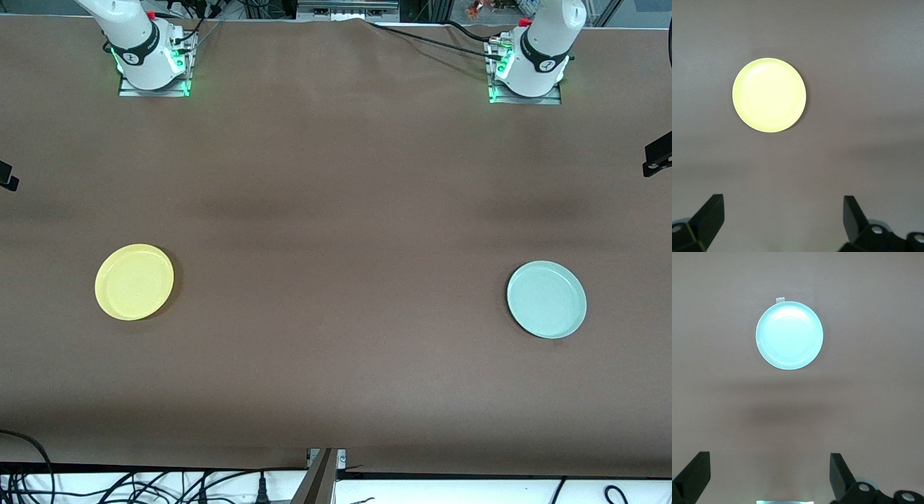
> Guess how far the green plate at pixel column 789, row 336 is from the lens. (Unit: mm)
573 millimetres
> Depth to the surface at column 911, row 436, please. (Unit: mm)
658 millimetres
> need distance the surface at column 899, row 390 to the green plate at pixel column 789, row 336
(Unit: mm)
362 millimetres
